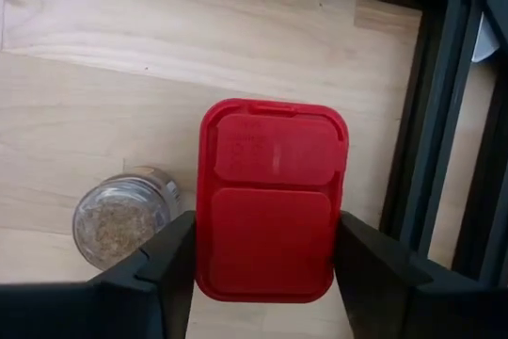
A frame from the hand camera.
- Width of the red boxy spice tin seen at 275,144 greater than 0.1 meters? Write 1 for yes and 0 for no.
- 0
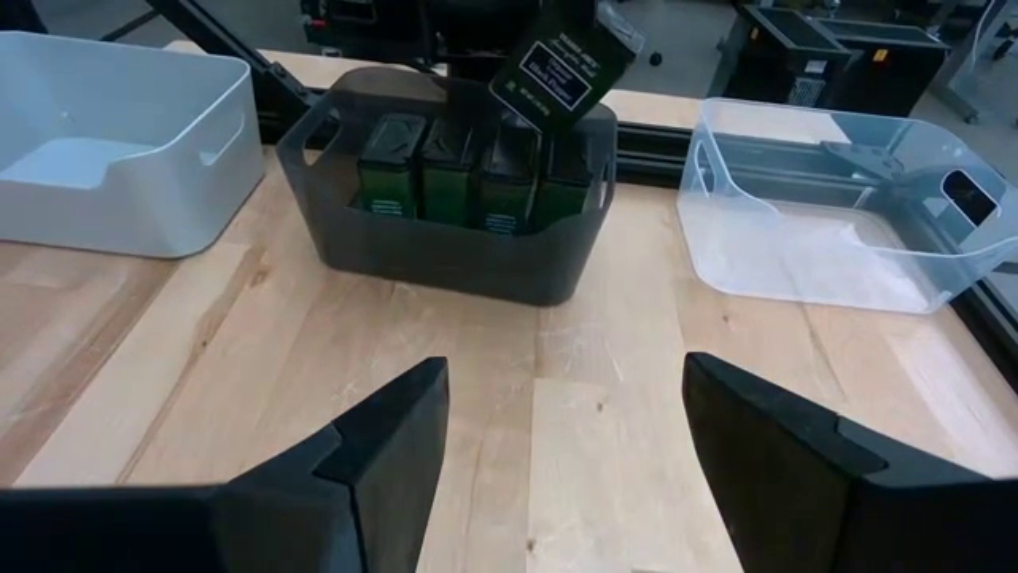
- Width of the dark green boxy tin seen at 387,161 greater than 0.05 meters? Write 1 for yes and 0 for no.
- 0
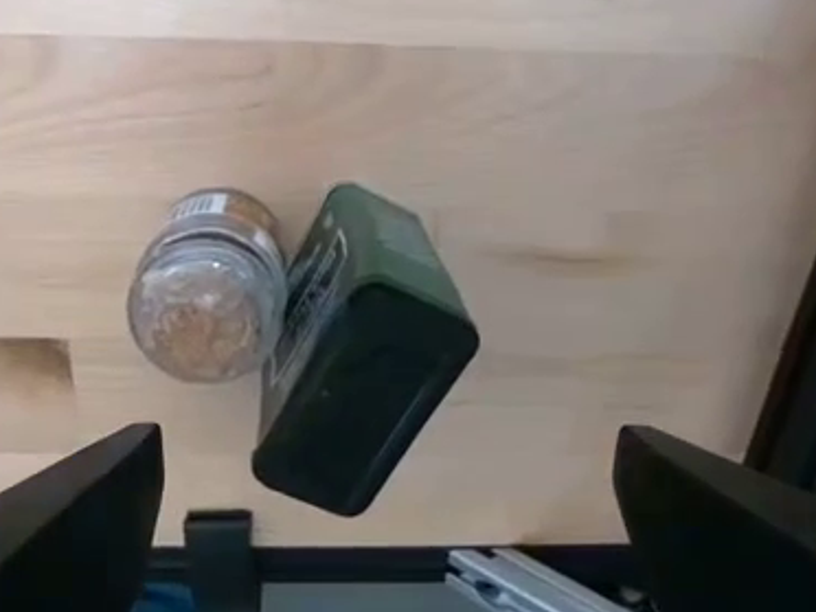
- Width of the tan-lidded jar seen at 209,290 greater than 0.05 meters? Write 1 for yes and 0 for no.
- 0
